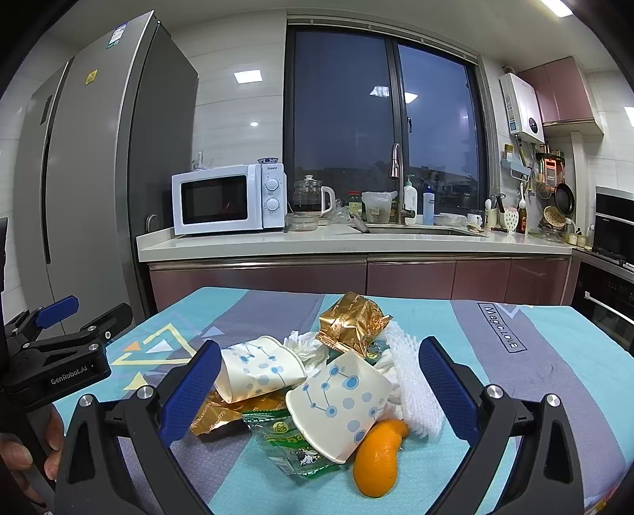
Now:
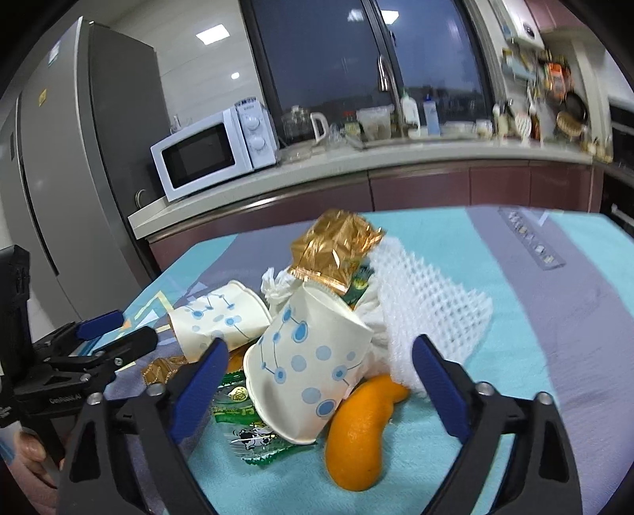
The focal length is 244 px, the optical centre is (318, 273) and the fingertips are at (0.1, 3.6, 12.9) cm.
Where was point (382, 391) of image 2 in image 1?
[395, 427]
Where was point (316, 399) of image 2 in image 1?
[356, 429]
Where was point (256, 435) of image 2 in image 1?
[307, 455]
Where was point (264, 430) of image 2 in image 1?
[311, 452]
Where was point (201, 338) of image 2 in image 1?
[249, 379]
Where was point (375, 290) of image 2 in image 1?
[388, 360]
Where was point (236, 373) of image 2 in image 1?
[275, 411]
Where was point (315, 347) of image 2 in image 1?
[362, 393]
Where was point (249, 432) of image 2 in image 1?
[300, 453]
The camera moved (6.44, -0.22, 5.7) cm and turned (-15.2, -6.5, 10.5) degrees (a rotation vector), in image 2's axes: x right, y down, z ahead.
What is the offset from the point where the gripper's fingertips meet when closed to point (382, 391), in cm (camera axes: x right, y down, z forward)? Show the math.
In image 1: (395, 427)
Lens distortion: too large to triangulate
Depth ~ 12.6 cm
Right of the camera ~ 3.7 cm
Down from the camera ~ 6.8 cm
From the fingertips = (right, down, depth) - fingertips = (3.7, 6.8, 12.6) - (0.1, 3.6, 12.9) = (3.6, 3.2, -0.3) cm
Between the fingers? no
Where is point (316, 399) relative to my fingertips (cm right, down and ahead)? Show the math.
In image 1: (356, 429)
Lens distortion: too large to triangulate
Depth ~ 11.6 cm
Right of the camera ~ -0.1 cm
Down from the camera ~ 6.6 cm
From the fingertips = (right, down, depth) - fingertips = (-0.1, 6.6, 11.6) - (0.1, 3.6, 12.9) = (-0.2, 3.0, -1.3) cm
Between the fingers? no
